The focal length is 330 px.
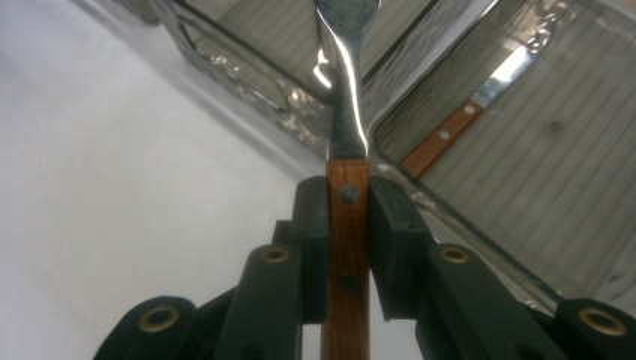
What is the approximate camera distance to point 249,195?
21.7cm

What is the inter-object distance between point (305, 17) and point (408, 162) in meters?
0.144

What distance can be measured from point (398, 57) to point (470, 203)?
104 millimetres

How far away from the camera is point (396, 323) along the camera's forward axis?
19.1 cm

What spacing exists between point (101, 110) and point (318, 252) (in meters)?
0.240

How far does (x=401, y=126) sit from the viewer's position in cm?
22.7

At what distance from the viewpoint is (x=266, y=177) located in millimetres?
220

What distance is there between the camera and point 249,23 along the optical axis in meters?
0.257

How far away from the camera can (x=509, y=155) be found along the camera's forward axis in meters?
0.219

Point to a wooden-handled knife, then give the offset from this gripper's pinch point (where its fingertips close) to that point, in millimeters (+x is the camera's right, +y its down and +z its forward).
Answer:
(449, 135), offset (81, -37, 109)

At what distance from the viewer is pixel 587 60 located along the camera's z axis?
244 mm

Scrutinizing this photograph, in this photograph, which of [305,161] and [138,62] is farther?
[138,62]

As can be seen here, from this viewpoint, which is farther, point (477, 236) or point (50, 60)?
point (50, 60)

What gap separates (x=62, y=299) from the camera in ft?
0.648

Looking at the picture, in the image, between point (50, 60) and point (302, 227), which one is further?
point (50, 60)

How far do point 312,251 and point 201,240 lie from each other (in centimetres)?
15.6

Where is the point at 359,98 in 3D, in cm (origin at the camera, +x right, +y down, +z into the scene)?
(1.2, -2.3, 9.0)

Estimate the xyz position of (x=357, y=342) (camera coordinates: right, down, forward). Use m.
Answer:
(0.010, 0.042, 0.084)
